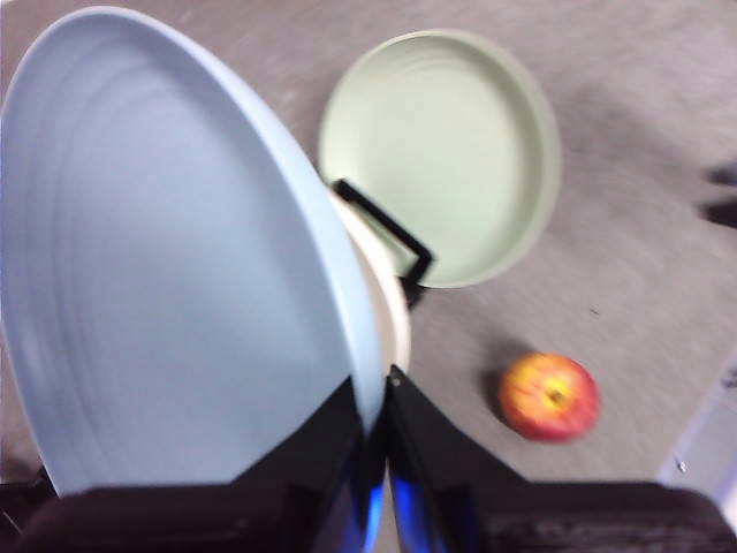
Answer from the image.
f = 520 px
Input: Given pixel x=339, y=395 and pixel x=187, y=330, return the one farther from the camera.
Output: Pixel x=187, y=330
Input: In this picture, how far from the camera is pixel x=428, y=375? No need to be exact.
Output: 46 cm
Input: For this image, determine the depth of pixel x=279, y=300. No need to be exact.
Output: 15 cm
